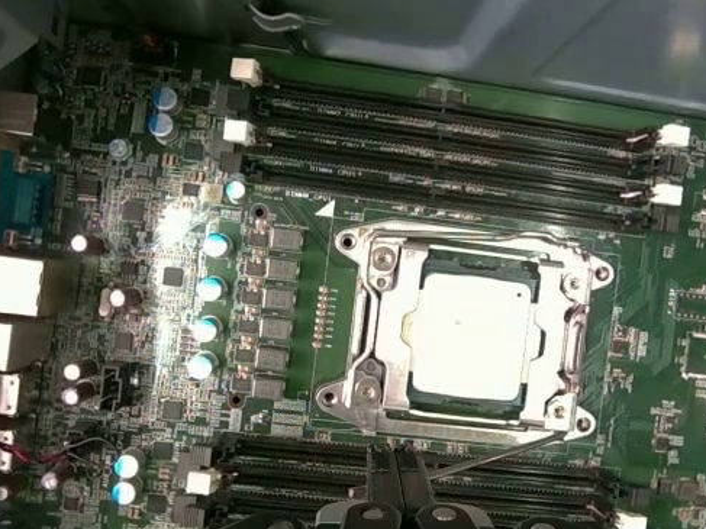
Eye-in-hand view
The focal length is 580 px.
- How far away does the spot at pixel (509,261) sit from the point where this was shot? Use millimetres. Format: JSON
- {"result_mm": 209}
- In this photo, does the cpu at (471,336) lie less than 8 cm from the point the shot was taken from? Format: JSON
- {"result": false}
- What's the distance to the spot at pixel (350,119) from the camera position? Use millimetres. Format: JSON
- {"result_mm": 204}
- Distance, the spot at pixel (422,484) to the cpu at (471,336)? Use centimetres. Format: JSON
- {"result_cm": 7.6}
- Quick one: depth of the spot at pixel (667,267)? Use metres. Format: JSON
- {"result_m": 0.215}
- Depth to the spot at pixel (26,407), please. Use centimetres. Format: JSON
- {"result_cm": 19.3}
